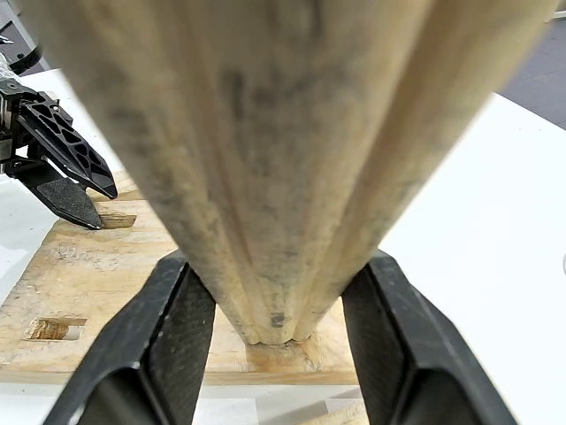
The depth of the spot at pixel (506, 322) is 15.3cm.
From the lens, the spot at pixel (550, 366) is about 13.8cm away.
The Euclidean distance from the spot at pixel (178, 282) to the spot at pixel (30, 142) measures 20.9cm.
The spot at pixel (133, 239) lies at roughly 19.4cm from the camera.
